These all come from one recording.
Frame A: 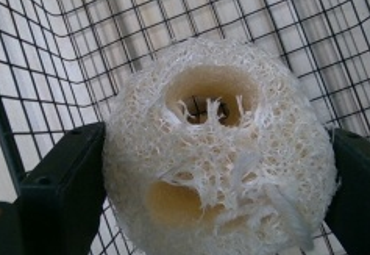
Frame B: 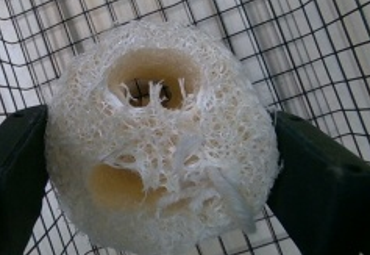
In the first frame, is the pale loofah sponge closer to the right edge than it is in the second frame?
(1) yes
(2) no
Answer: 1
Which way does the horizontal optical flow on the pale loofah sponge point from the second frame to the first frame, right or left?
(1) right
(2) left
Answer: 1
